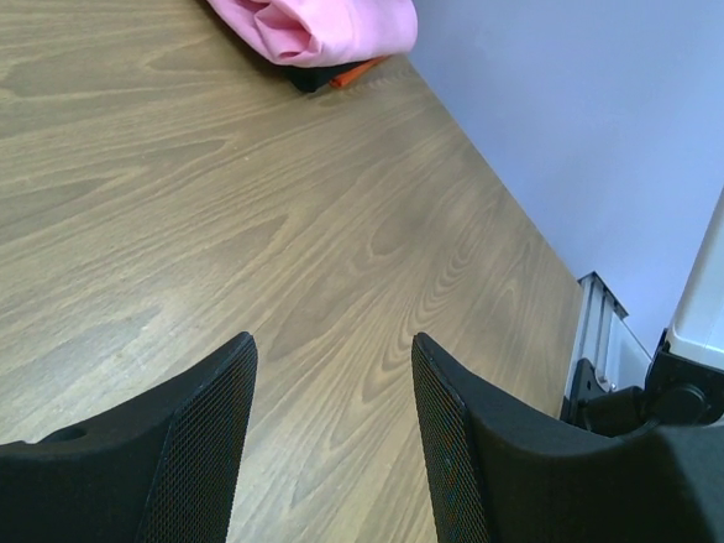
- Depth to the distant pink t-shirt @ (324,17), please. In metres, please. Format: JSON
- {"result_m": 0.436}
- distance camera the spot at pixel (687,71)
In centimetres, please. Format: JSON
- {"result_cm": 59.8}
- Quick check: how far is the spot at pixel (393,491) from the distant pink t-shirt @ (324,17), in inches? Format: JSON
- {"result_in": 15.6}
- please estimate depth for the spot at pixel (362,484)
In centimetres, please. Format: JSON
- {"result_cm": 29.8}
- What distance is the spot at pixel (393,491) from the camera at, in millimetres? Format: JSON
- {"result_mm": 311}
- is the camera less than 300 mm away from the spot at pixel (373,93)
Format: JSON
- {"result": false}
